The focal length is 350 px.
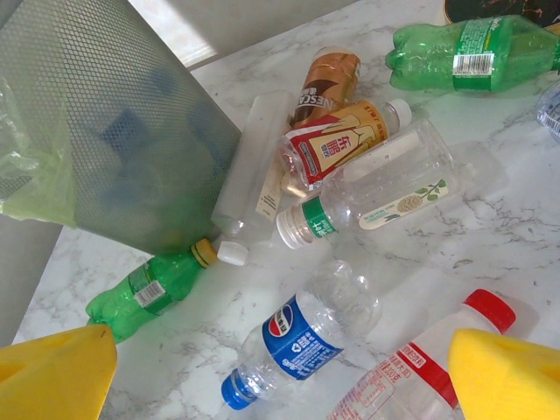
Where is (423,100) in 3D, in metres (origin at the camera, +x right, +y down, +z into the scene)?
(0.151, -0.119, 0.360)

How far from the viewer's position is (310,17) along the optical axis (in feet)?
1.795

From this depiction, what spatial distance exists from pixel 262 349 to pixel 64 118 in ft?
0.750

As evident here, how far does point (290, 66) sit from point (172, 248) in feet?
1.016

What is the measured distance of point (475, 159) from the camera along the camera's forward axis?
0.305 meters

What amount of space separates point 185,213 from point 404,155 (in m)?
0.227

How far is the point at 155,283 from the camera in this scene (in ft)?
1.237

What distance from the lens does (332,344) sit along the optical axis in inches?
10.12

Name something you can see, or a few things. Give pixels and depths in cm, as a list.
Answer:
- red-capped bottle (420, 367): 21.9 cm

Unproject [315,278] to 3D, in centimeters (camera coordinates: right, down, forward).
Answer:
(2.9, 5.3, 28.0)

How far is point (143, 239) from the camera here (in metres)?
0.379

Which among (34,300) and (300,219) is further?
(34,300)

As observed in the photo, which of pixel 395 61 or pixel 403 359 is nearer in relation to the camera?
pixel 403 359

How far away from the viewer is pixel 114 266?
52.0 cm

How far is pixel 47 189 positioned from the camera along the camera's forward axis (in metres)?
0.270

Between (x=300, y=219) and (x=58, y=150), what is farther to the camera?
(x=300, y=219)

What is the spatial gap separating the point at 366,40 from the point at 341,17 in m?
0.080

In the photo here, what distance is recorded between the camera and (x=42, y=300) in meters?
0.588
